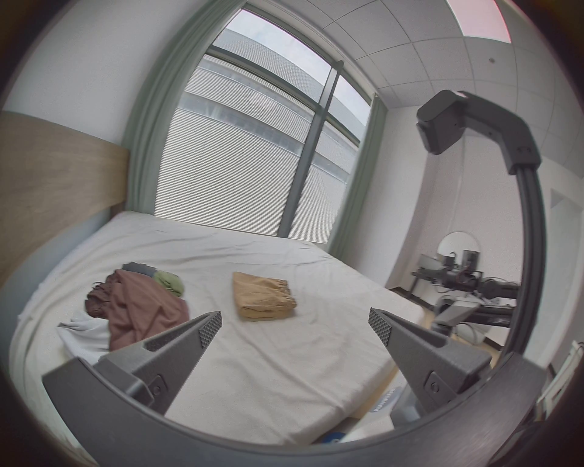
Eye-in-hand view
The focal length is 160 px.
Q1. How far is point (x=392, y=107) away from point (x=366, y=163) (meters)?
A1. 1.25 m

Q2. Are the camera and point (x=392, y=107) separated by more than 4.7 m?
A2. no

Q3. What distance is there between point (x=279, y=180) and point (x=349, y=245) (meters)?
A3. 1.42 m

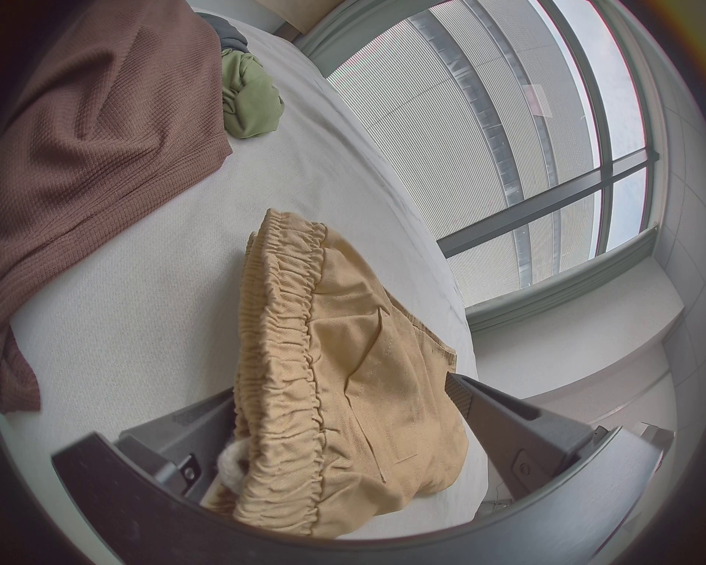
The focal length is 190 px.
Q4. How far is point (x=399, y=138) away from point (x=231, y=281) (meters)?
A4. 1.21 m

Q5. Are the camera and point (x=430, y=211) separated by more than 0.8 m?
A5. yes

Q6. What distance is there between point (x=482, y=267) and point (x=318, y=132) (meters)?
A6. 1.57 m

